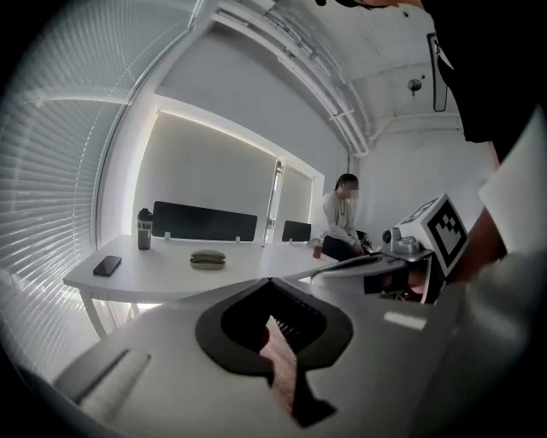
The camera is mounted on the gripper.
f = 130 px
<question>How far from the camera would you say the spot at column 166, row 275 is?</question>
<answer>It's 386 mm away.</answer>
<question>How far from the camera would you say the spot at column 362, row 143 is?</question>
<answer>It's 2365 mm away.</answer>
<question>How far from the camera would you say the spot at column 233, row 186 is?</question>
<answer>It's 1222 mm away.</answer>
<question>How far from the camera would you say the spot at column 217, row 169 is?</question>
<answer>It's 1097 mm away.</answer>
